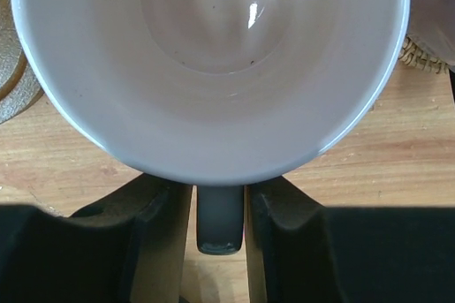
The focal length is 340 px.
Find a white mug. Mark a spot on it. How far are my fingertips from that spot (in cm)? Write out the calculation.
Where the fingertips would meet: pixel (216, 149), depth: about 14.9 cm
White mug: pixel (213, 35), depth: about 14.5 cm
Ahead = object depth - fingertip depth = 14.5 - 14.9 = -0.4 cm
Right of the fingertips: about -0.1 cm
Down from the fingertips: about -4.9 cm
Total distance = sqrt(ahead^2 + right^2 + down^2) = sqrt((-0.4)^2 + (-0.1)^2 + (-4.9)^2) = 4.9 cm
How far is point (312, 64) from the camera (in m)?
0.11
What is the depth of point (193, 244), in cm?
21.0
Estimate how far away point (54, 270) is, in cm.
4.0
